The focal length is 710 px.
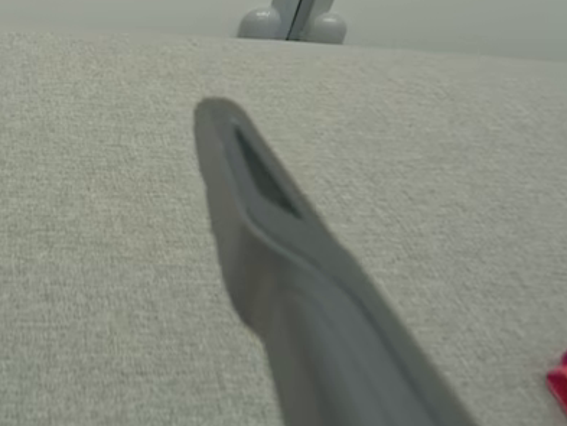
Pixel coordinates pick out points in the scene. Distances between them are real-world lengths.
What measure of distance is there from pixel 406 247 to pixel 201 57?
0.154 meters

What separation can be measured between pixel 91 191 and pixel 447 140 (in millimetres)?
182

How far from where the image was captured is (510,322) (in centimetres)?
28.6

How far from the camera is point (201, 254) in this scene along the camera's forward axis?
0.875 ft

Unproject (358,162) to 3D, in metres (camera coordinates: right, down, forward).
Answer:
(0.032, -0.023, 0.339)

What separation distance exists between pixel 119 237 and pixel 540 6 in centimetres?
67.7

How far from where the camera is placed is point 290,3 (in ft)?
2.391

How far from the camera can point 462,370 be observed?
0.866 feet

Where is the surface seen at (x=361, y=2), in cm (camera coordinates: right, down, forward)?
(8.2, -21.7, 75.3)

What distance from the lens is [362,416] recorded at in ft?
0.230

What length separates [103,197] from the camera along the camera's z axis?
0.274 meters

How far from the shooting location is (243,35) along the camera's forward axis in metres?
0.736

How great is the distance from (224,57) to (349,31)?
407 mm

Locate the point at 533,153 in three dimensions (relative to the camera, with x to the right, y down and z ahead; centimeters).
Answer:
(11.6, -3.1, 38.2)

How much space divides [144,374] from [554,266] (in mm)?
173

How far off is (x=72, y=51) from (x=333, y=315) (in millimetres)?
318

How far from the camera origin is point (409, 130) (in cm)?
37.2

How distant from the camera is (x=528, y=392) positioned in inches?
10.47
